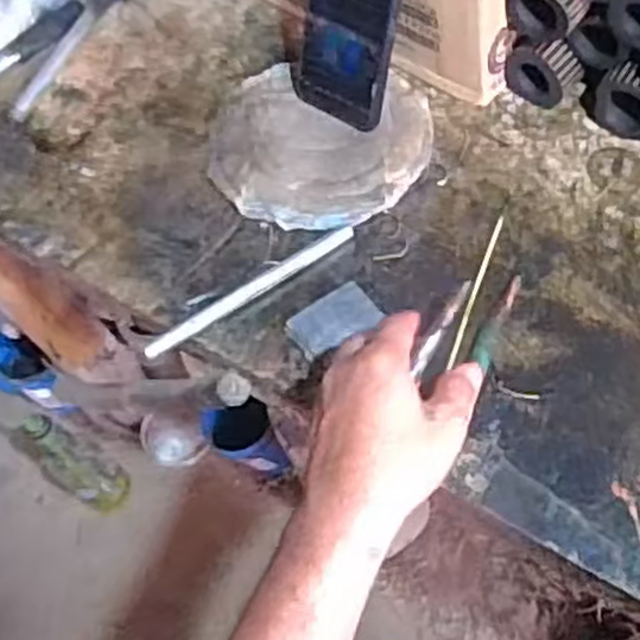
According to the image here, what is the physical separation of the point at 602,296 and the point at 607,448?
0.110 m

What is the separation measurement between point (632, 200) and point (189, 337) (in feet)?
1.093

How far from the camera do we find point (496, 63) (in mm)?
655

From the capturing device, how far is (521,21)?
0.605m

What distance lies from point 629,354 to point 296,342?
8.78 inches

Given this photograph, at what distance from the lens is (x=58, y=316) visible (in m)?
0.938

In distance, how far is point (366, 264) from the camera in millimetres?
623

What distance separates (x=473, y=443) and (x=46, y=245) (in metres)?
0.345

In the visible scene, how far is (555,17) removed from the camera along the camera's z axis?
0.582 m

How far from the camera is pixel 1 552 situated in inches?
44.43

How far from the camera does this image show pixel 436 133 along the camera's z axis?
0.671 meters

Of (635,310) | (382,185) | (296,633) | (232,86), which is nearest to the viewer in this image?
(296,633)

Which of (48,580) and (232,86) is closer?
(232,86)

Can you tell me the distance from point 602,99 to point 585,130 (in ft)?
0.095

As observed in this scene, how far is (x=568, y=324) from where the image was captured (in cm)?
57.7

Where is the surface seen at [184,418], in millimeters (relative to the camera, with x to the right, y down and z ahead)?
(-164, 120, 1156)

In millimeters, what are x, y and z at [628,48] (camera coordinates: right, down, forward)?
(230, -203, 607)

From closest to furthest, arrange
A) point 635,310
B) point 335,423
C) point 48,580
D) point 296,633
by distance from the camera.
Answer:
point 296,633 < point 335,423 < point 635,310 < point 48,580

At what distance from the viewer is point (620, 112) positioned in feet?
2.100

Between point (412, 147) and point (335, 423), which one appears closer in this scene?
point (335, 423)

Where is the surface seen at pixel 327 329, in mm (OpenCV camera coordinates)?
(7, 5, 594)

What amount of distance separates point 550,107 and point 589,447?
279 millimetres
